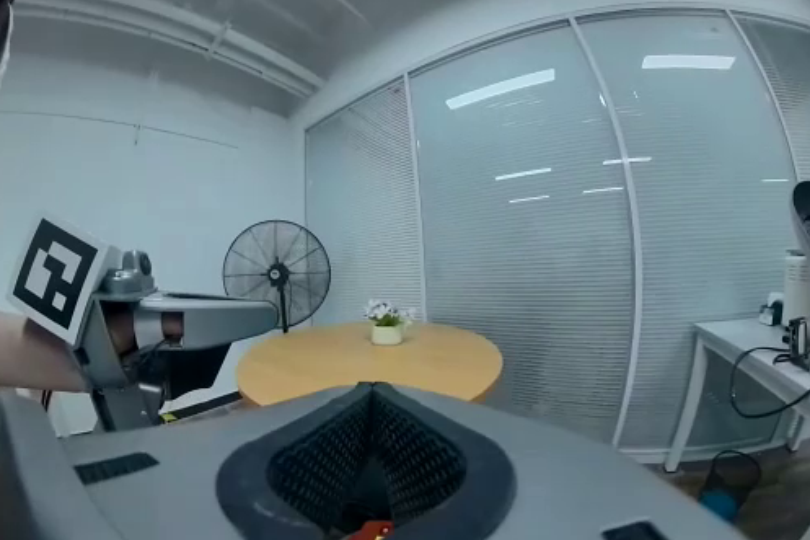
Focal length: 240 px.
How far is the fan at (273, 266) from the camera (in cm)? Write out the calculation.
Physical size ~ 76.1 cm
Opposite edges: (235, 241), (322, 298)
Size in pixels = sqrt((322 - 235)**2 + (298 - 241)**2) = 104 px
Depth = focal length * physical size / size in pixels = 240 * 76.1 / 104 = 175.6 cm
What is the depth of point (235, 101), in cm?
182.1
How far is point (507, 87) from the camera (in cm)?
108.3
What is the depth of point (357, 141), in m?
1.732
